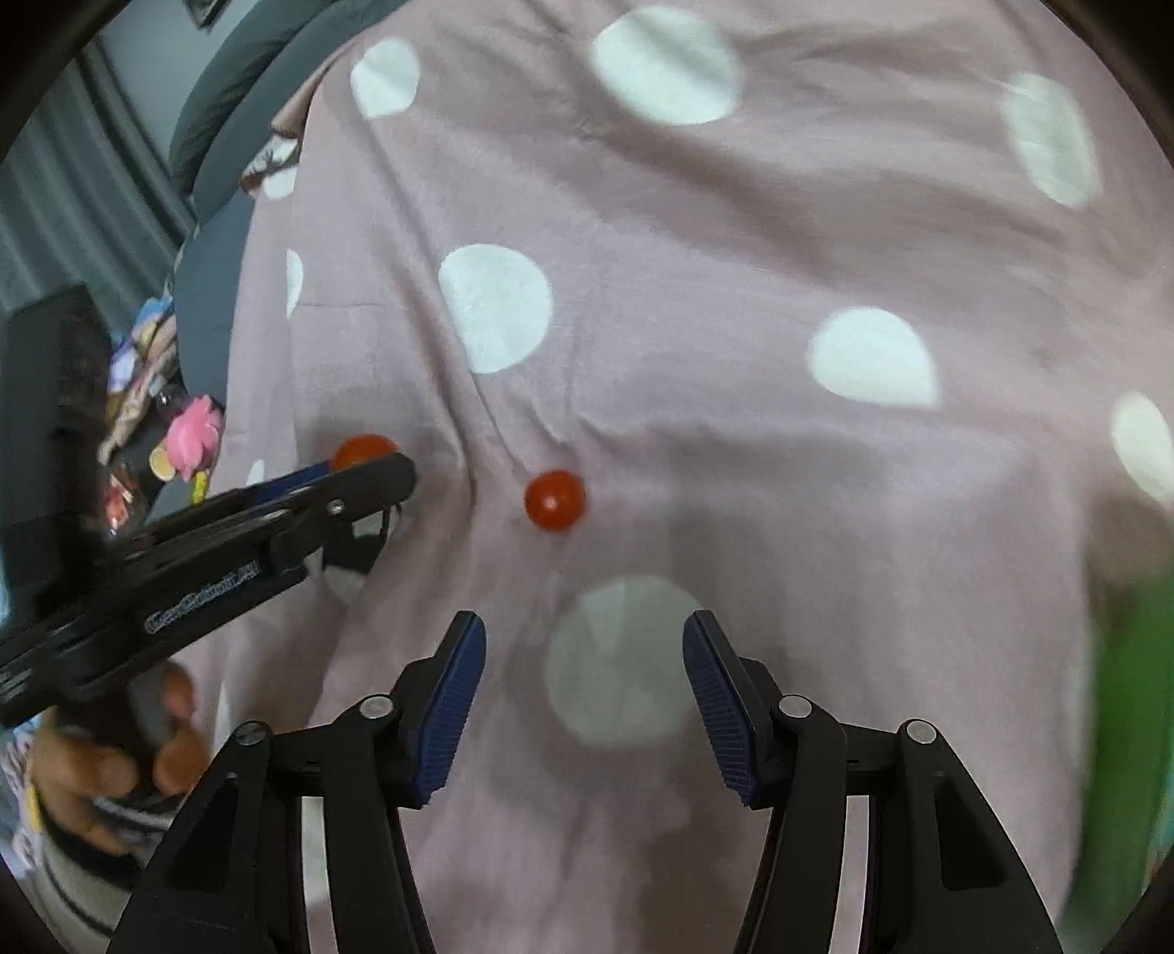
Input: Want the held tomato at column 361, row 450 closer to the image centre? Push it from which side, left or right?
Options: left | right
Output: left
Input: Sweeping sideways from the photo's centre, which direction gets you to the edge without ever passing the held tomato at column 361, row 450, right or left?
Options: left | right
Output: right
